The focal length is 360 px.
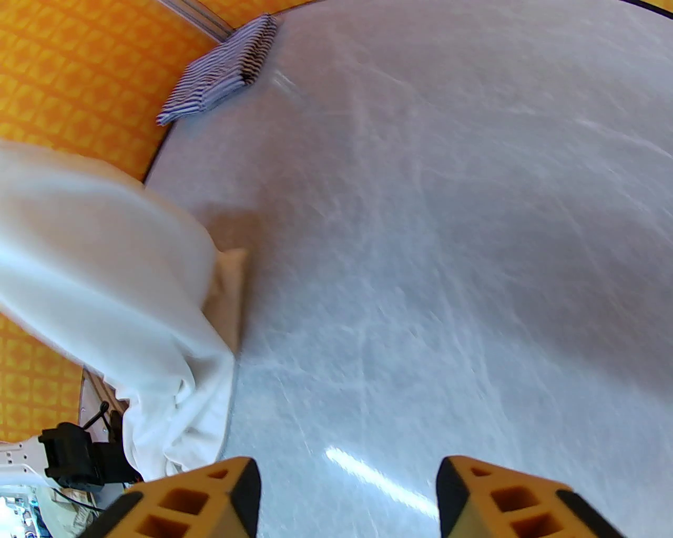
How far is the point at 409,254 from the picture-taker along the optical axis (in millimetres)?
245

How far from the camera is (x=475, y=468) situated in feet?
0.252

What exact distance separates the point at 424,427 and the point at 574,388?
0.327ft

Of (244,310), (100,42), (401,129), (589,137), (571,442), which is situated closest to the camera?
(571,442)

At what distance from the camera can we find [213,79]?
459mm

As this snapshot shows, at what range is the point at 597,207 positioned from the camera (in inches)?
6.99

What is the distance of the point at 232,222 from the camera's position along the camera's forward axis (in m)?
0.363

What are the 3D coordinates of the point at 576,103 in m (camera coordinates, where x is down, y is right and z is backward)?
(-0.142, 0.186, -0.194)

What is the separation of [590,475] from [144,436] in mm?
457

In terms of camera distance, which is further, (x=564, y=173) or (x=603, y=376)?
(x=564, y=173)

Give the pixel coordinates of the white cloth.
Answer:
(104, 273)

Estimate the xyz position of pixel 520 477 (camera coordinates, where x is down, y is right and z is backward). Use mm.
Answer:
(48, 45, -69)

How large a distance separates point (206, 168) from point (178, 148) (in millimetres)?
132

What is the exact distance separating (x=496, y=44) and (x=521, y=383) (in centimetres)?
29.4

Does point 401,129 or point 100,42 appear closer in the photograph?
point 401,129

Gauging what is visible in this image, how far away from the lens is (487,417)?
0.190 meters

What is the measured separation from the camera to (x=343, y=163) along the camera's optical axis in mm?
300

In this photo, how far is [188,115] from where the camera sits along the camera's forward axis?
508 millimetres
